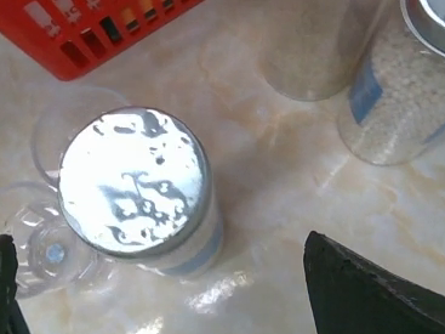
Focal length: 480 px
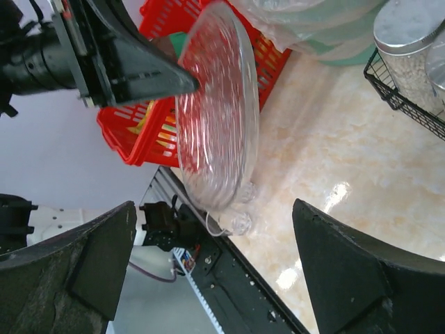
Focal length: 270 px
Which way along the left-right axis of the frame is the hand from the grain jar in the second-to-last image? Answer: Right.
